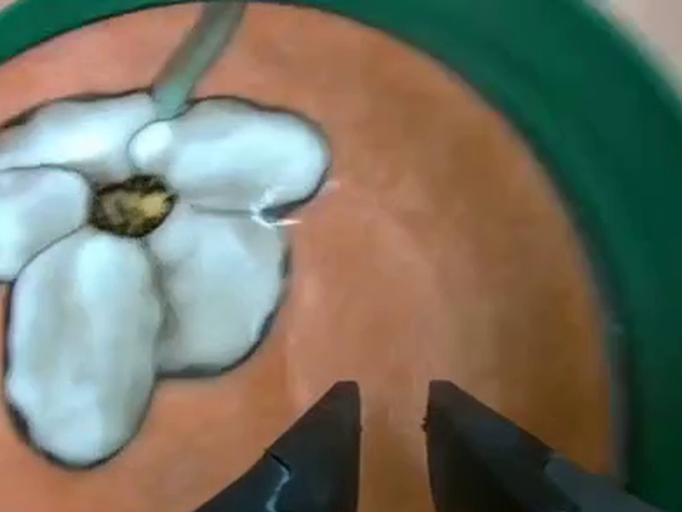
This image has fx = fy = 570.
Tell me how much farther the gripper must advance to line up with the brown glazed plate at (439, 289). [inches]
1.6
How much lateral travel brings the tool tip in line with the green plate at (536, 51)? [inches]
right by 1.4
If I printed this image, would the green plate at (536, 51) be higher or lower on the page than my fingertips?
higher
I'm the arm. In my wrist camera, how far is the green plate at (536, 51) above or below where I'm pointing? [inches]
up by 2.6
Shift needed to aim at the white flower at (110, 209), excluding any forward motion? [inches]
left by 3.2 and up by 1.0
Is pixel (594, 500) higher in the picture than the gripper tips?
no
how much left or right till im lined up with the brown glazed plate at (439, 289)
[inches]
right by 0.4
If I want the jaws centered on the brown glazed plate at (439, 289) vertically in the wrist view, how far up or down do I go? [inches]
up by 0.4
